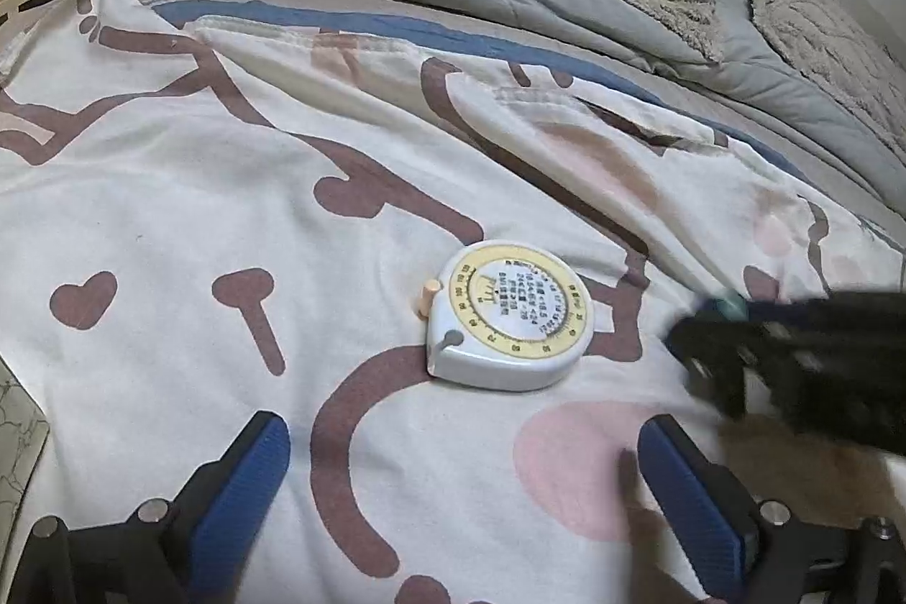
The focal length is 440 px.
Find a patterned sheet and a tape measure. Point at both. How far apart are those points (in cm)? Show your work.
Patterned sheet: at (176, 206), depth ≈ 13.6 cm
Tape measure: at (509, 324), depth ≈ 12.9 cm
Gap in the image plane ≈ 12.6 cm
Depth gap = 13.6 - 12.9 = 0.7 cm
Straight-line distance = √(gap in the image plane² + depth gap²) = √(12.6² + 0.7²) = 12.6 cm
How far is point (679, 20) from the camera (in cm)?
42.8
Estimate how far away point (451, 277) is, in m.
0.14
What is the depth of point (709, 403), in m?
0.14
